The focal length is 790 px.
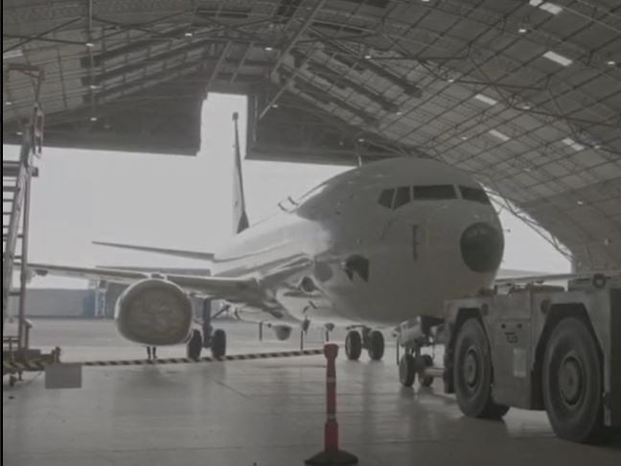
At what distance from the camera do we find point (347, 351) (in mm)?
19359

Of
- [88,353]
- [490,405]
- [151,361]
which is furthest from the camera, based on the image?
[88,353]

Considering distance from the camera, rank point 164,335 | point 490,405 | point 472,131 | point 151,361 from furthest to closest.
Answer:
1. point 472,131
2. point 164,335
3. point 151,361
4. point 490,405

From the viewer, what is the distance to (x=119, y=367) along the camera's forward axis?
1622cm

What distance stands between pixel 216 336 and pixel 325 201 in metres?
7.60

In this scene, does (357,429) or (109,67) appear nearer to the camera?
(357,429)

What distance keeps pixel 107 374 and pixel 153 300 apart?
1558 millimetres

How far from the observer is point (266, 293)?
16.8m

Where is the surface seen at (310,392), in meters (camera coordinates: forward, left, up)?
(11.08, -0.01, -2.23)

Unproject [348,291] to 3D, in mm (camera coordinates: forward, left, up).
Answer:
(12156, -580, -888)

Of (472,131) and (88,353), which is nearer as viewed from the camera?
(88,353)

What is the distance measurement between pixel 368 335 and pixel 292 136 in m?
21.4

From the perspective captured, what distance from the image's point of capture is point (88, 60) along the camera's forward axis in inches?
1101

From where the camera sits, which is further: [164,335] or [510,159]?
[510,159]

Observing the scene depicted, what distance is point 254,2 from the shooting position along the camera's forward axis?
25.7 meters

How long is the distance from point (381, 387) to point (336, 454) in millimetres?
6117

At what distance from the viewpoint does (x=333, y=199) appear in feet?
42.6

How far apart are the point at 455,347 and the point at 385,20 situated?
19.4 metres

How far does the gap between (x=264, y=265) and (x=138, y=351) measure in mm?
9114

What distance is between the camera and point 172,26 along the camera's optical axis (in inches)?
1059

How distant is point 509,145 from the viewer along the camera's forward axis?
35.6 m

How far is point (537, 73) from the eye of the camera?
2819 cm

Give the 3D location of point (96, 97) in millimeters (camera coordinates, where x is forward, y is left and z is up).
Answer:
(33219, 8962, 5674)
